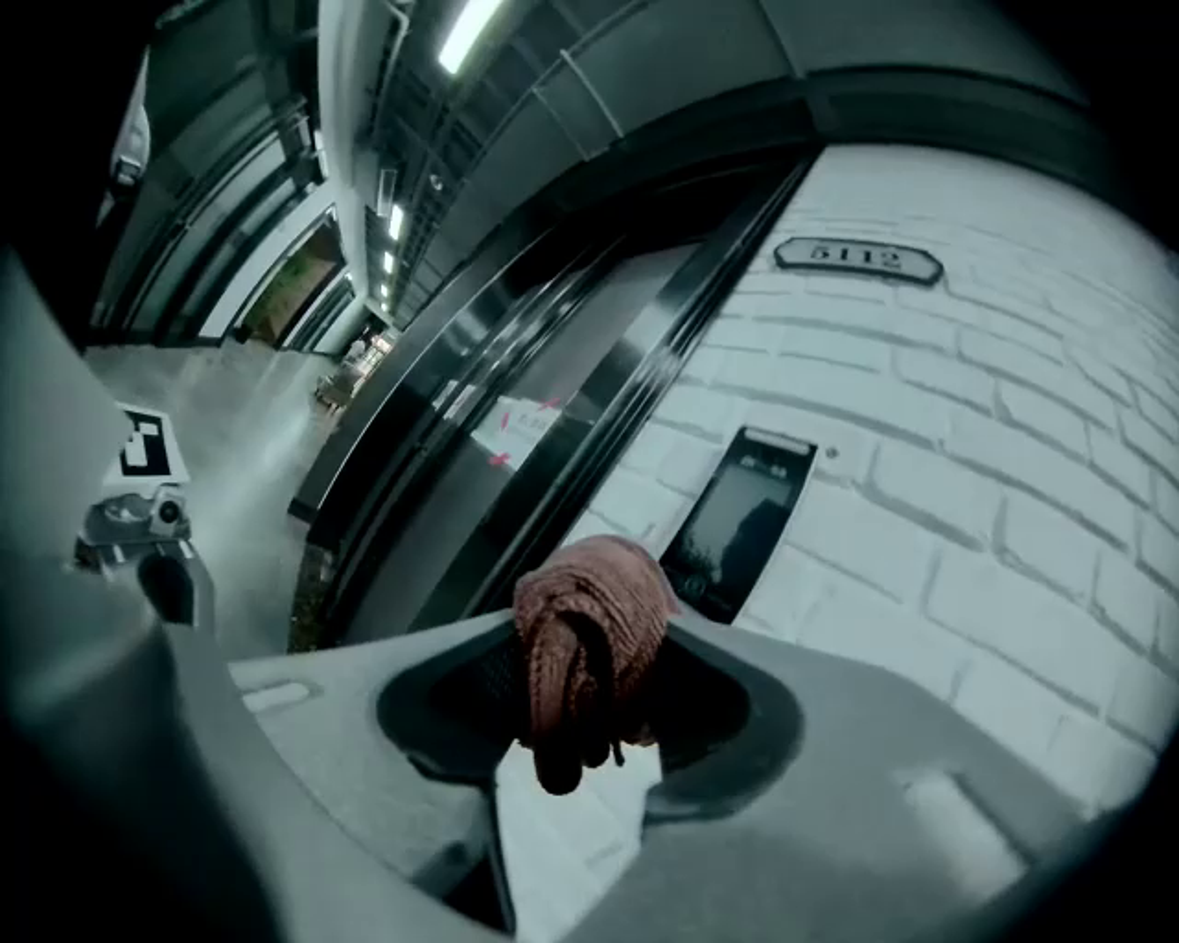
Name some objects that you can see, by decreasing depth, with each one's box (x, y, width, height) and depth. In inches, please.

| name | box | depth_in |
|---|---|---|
| glass door | [346, 245, 349, 398] | 37.7 |
| black wall-mounted panel | [661, 427, 155, 197] | 7.6 |

